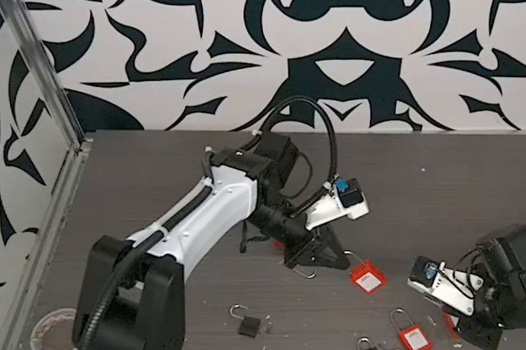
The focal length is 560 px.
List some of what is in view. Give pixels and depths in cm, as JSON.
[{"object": "red padlock", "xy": [414, 341], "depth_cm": 91.7}]
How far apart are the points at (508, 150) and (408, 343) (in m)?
0.565
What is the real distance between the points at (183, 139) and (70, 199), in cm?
26.9
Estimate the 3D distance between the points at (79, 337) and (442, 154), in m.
0.919
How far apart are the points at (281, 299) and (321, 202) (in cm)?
27.1
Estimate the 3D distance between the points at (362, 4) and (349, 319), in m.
0.581
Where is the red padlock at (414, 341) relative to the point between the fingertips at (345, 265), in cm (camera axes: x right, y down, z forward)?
11.5, 13.2, 5.4
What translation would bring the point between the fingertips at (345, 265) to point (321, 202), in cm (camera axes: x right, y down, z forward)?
-3.8, -9.8, -7.0
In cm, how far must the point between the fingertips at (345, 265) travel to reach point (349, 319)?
14.6
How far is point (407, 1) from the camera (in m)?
1.058
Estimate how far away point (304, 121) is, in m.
1.281
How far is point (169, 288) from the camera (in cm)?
52.7
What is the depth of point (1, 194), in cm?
101.2
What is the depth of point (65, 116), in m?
1.211
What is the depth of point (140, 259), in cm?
55.2
